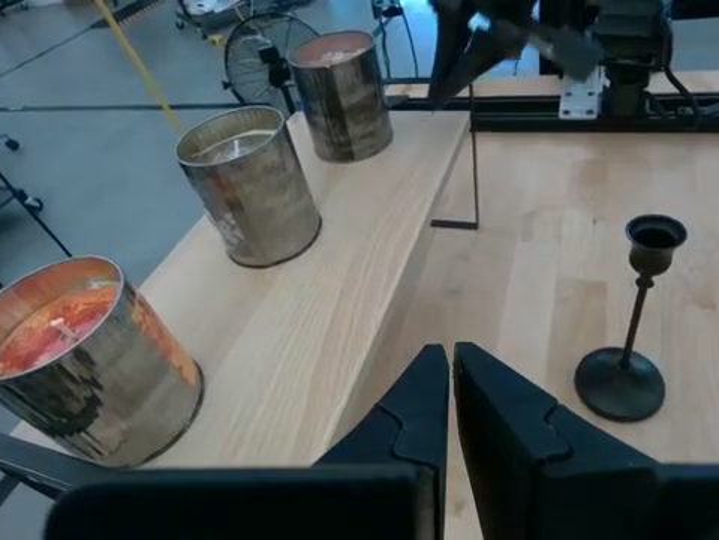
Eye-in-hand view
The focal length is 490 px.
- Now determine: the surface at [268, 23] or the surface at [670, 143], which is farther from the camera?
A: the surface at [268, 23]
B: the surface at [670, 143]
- A
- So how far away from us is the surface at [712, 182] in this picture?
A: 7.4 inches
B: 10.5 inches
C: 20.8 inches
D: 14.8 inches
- C
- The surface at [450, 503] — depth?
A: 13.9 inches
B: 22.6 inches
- A
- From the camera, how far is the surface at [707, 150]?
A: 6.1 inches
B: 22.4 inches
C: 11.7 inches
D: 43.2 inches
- B
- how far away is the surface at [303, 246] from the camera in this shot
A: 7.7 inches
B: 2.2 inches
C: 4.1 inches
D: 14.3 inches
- D
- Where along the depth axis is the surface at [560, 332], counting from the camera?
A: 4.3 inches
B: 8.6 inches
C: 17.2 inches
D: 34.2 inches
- C
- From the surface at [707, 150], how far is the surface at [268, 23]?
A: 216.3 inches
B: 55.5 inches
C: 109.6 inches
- C
